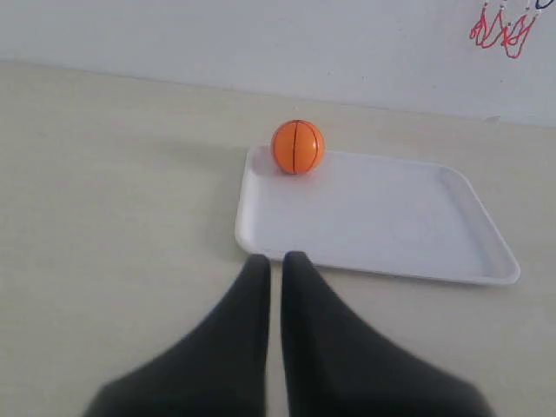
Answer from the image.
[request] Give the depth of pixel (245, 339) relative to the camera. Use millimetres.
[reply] 73 mm
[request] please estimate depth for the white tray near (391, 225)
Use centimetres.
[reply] 43.5 cm
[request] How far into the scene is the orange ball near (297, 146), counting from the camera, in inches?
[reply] 17.8 in
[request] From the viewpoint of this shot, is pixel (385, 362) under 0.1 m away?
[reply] yes
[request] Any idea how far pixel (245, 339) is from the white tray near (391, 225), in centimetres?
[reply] 38.3 cm
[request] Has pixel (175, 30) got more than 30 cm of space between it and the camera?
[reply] yes
